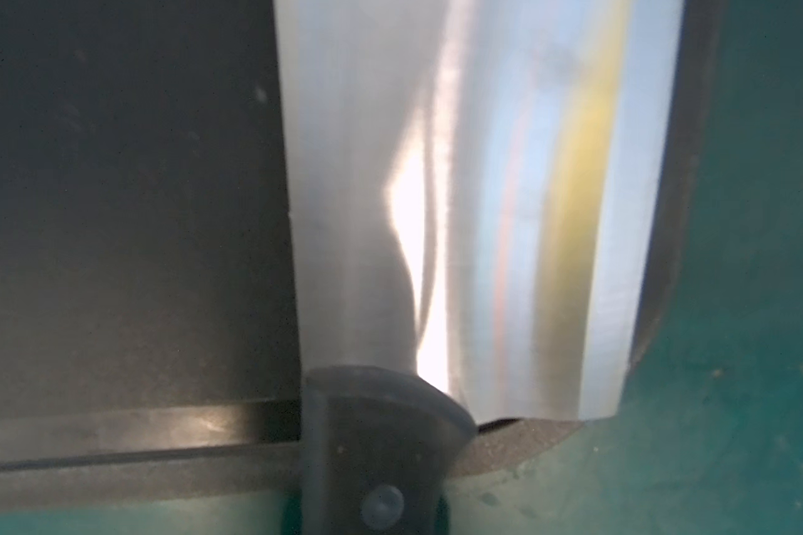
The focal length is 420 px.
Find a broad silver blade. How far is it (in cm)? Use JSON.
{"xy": [481, 32], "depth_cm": 6.6}
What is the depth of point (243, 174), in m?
0.075
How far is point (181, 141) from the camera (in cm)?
7.2
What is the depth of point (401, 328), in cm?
7.9
